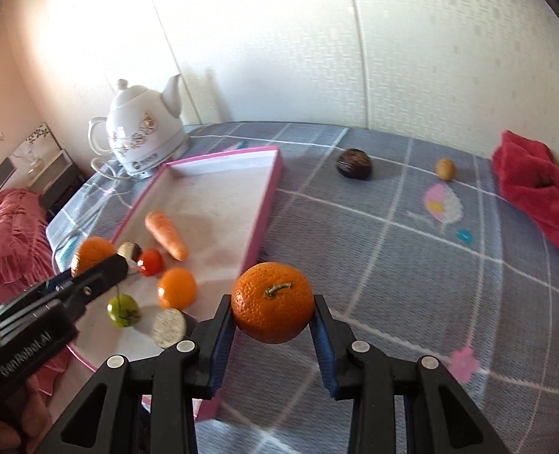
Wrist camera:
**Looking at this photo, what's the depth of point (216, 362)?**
About 7.1 cm.

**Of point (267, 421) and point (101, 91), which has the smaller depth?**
Point (267, 421).

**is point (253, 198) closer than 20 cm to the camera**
No.

